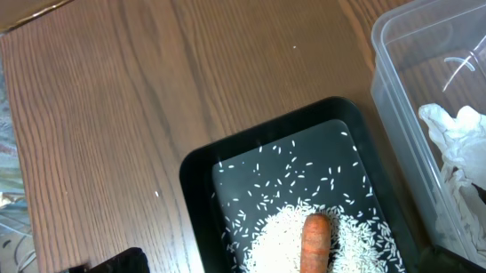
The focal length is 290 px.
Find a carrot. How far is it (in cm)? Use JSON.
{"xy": [315, 248], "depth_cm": 26.6}
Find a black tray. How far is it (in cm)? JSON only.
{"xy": [217, 183], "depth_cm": 31.8}
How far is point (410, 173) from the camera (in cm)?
26.7
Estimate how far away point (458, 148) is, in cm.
26.0
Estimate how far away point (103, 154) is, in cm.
35.3
